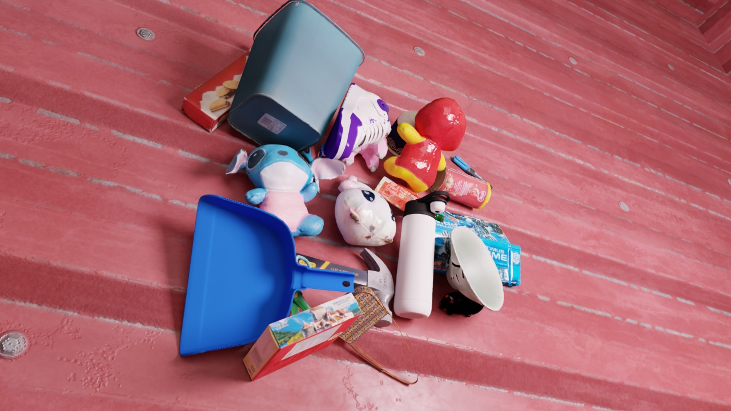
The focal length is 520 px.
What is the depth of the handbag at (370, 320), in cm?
88.7
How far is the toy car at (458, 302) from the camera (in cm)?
102.5
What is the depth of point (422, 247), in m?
0.943
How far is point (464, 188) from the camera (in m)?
1.161
